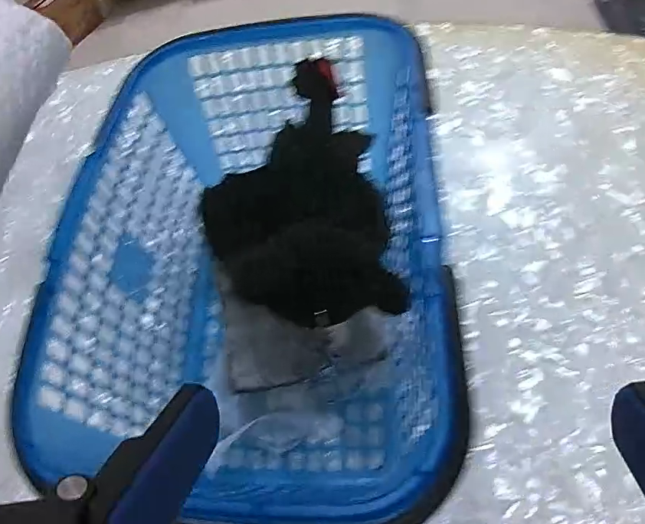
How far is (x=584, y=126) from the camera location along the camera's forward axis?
36.4cm

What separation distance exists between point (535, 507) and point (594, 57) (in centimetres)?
45.1

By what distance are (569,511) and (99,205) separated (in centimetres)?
31.3

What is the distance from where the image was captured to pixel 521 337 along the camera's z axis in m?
0.28

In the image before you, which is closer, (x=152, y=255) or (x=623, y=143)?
(x=152, y=255)

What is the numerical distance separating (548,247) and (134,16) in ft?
5.66

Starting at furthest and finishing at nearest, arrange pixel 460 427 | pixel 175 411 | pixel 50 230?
1. pixel 50 230
2. pixel 460 427
3. pixel 175 411

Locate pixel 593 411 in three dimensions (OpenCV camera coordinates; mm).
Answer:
(165, 96, 248)

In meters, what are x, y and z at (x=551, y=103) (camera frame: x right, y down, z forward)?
(0.210, -0.150, 0.384)

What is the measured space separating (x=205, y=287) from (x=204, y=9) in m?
1.44

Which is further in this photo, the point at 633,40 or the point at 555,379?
the point at 633,40

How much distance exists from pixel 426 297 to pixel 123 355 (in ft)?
0.54

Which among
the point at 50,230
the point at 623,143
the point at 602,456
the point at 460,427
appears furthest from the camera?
the point at 50,230

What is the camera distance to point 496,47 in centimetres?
44.0

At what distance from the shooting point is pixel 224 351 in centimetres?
28.8

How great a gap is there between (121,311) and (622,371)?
0.31 metres

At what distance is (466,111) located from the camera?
0.39m

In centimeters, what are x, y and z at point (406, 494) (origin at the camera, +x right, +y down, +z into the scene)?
(2.3, 7.2, 13.2)

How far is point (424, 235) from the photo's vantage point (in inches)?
6.85

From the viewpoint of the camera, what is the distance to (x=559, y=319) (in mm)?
282

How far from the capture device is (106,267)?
22.8 centimetres

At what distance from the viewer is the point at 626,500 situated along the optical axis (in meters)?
0.21

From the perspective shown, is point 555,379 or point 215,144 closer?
point 555,379
